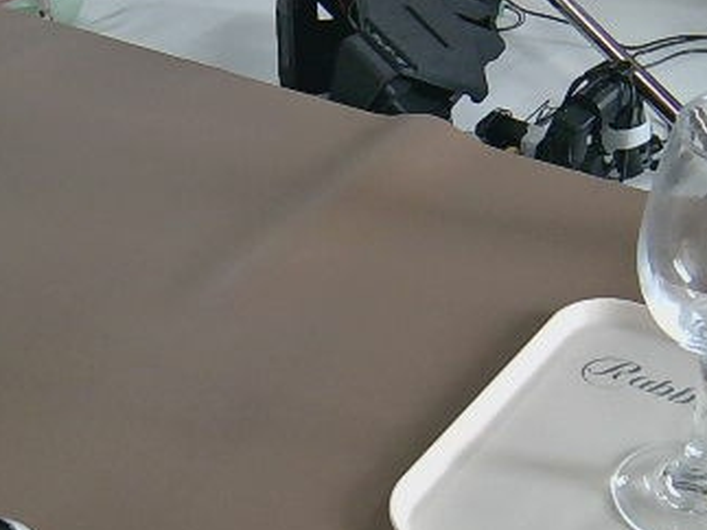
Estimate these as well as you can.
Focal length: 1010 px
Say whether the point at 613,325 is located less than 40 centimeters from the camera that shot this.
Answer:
Nope
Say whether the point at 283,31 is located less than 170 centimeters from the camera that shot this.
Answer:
Yep
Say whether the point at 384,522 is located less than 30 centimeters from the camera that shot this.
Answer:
Nope
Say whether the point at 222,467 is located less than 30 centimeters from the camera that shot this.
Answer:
Nope
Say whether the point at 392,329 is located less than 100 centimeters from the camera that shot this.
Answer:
Yep
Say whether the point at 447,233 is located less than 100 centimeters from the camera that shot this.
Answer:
Yep
